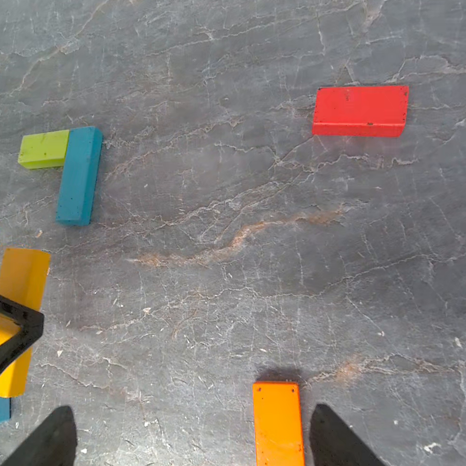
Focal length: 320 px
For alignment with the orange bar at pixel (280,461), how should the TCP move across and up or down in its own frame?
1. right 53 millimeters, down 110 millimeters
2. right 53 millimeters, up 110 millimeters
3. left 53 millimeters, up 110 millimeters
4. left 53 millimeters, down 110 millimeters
1
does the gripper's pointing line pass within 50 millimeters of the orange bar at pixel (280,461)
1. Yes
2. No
2
